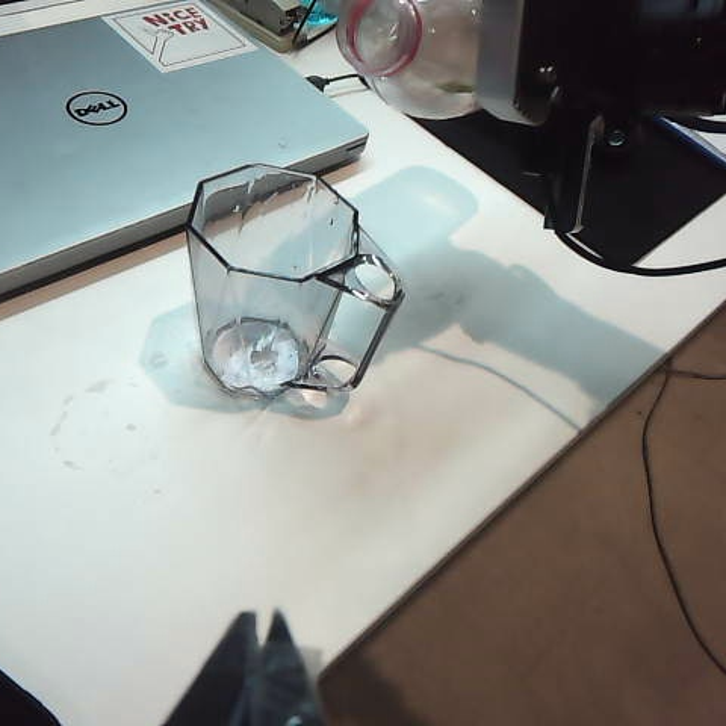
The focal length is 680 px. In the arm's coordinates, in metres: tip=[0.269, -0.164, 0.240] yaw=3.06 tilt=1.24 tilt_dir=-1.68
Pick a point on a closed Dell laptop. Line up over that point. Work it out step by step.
Closed Dell laptop: at (58, 150)
Spot straight below the gripper: below the image
Gap right in the image ≈ -0.153 m
Gap up in the image ≈ 0.360 m
Image right, in the arm's axes = (cos(yaw), sin(yaw)) = (cos(3.06), sin(3.06)) = (-0.997, 0.082)
Image up, in the arm's axes = (-sin(yaw), cos(yaw)) = (-0.082, -0.997)
Move = gap right * image right + gap up * image up = -0.153 * (-0.997, 0.082) + 0.360 * (-0.082, -0.997) = (0.123, -0.371) m
Target = tip + move = (0.269, -0.164) + (0.123, -0.371) = (0.392, -0.535) m
Distance to move = sqrt(0.123^2 + (-0.371)^2) = 0.391 m
Already lined up (within 0.02 m)? 0.391 >= 0.02, so no
